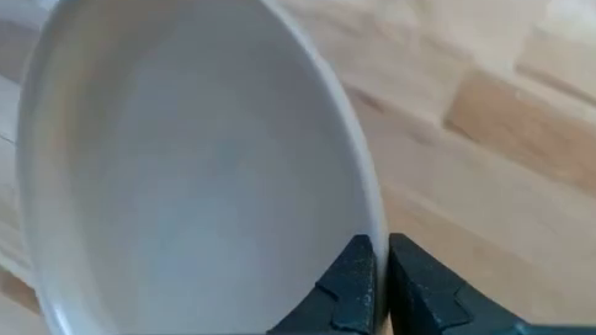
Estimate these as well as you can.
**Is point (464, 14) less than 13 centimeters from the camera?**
No

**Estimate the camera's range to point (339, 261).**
8.5 centimeters

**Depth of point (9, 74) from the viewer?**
31.8 centimeters

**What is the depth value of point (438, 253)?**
21.1 centimeters

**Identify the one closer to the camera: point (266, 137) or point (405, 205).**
Point (266, 137)

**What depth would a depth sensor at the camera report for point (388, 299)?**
9.1 centimeters

